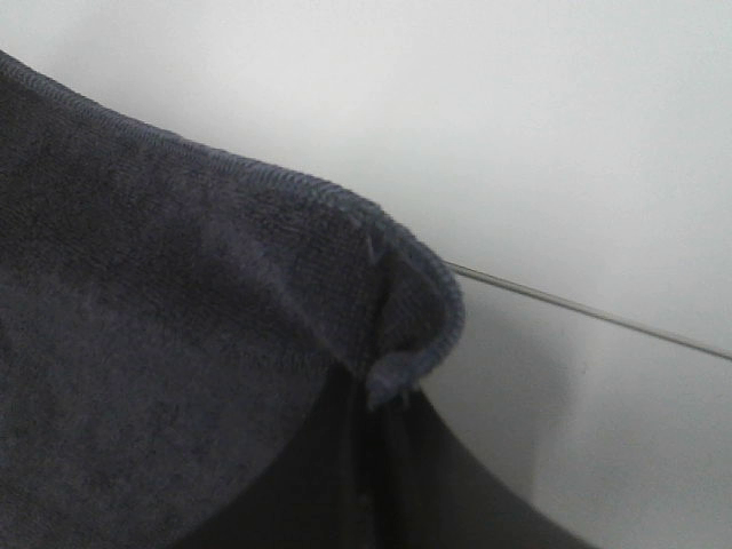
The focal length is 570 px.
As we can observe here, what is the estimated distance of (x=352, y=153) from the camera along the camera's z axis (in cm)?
23.4

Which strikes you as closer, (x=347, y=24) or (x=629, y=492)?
(x=629, y=492)

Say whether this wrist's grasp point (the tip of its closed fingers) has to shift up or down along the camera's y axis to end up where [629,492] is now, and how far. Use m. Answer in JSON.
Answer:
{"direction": "down", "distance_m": 0.037}

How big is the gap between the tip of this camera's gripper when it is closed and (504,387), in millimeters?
78

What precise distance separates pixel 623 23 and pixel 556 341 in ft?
0.445

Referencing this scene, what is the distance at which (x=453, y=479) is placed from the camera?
7.5 cm

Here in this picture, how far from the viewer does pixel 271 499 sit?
7.0 cm

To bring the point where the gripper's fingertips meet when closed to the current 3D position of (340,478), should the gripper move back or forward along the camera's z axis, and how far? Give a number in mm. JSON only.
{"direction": "back", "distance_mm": 45}

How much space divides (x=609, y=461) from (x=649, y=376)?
0.094 feet

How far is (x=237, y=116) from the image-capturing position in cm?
25.5

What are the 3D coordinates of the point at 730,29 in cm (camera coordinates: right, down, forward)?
(13.9, -8.6, 22.1)

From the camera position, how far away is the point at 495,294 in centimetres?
19.7

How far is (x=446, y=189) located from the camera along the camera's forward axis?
0.219 metres

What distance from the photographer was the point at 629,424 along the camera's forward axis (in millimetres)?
172

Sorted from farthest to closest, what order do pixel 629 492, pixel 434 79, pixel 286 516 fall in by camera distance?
pixel 434 79, pixel 629 492, pixel 286 516

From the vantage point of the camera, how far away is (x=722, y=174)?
0.197 meters

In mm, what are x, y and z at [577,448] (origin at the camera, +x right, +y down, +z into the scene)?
(64, 59, 174)

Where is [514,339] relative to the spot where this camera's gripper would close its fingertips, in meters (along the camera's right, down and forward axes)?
(0.049, -0.003, 0.069)

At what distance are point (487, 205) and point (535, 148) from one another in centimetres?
3.0

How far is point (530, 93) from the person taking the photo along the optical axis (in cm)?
22.8

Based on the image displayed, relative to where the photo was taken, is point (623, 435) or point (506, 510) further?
point (623, 435)

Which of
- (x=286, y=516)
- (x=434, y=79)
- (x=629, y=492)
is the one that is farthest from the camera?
(x=434, y=79)

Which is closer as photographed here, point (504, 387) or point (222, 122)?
point (504, 387)

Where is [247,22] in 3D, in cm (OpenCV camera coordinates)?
(-5.7, -11.2, 27.8)

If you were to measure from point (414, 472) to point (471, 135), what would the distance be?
17.2cm
